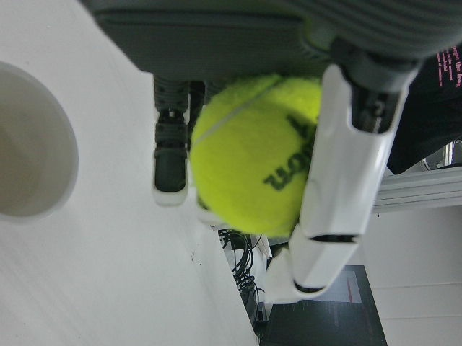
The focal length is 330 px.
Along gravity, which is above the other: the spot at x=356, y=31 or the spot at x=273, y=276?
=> spot at x=356, y=31
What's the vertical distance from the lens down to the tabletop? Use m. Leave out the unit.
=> 0.258
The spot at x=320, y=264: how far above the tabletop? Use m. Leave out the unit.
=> 0.251
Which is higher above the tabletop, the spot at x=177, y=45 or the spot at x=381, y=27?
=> spot at x=381, y=27
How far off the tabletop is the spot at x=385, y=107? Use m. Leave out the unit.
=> 0.272
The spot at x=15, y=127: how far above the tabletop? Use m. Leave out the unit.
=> 0.057
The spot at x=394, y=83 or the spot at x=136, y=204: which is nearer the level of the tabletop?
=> spot at x=136, y=204
